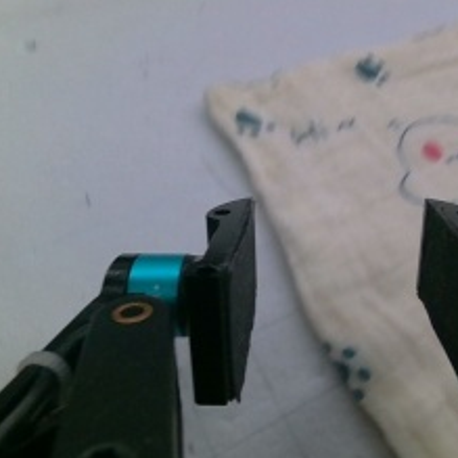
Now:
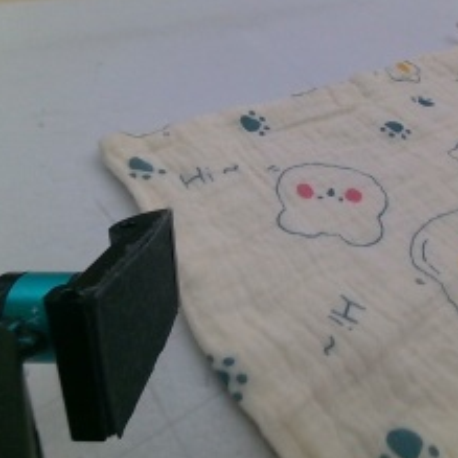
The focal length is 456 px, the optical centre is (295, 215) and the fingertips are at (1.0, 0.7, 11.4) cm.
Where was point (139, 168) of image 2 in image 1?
[248, 120]
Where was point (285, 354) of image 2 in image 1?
[413, 348]
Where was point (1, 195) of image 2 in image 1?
[108, 151]
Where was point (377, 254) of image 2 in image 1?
out of view
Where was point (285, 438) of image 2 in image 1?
[414, 449]
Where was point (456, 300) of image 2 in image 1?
out of view
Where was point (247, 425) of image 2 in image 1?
[369, 427]
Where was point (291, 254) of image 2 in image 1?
[417, 227]
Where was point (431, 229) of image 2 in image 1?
out of view
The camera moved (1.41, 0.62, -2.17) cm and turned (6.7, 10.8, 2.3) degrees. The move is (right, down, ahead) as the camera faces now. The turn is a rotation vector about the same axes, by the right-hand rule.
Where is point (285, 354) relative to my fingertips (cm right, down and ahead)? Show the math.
Same point in image 1: (413, 348)
Lens distortion: small
Corrected for the turn = (413, 348) rotated by (-6.7, -10.8, -2.3) degrees = (334, 400)
Parallax in x = 334 − 285 = 49 px
Pixels from centre = 334 − 295 = 39 px
Depth = (focal length × move right − pixels from centre × move ahead) / parallax = (456 × 1.41 − 39 × (-2.17)) / 49 = (642.96 − (-84.63)) / 49 = 727.59 / 49 = 14.8 cm
Right of the camera = (x − centre x) × depth / focal length = (285 − 295) × 14.8 / 456 = -0.3 cm
Down from the camera = (y − centre y) × depth / focal length = (354 − 215) × 14.8 / 456 = 4.5 cm
Offset = (right, down, depth) − fingertips = (-0.3, 4.5, 14.8) − (1.0, 0.7, 11.4) = (-1.3, 3.8, 3.4) cm
Would closing now pinch that exact spot? no
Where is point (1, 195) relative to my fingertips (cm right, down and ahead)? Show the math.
Same point in image 1: (108, 151)
Lens distortion: small
Corrected for the turn = (108, 151) rotated by (-6.7, -10.8, -2.3) degrees = (-2, 211)
Parallax in y = 211 − 195 = 16 px
Pixels from centre = 211 − 215 = -4 px
Depth = (focal length × move down − pixels from centre × move ahead) / parallax = (456 × 0.62 − (-4) × (-2.17)) / 16 = (282.72 − 8.68) / 16 = 274.04 / 16 = 17.1 cm
Right of the camera ≈ -11.2 cm
Down from the camera ≈ -0.8 cm
Offset = (right, down, depth) − fingertips = (-11.2, -0.8, 17.1) − (1.0, 0.7, 11.4) = (-12.2, -1.5, 5.7) cm
Would closing now pinch that exact spot? no
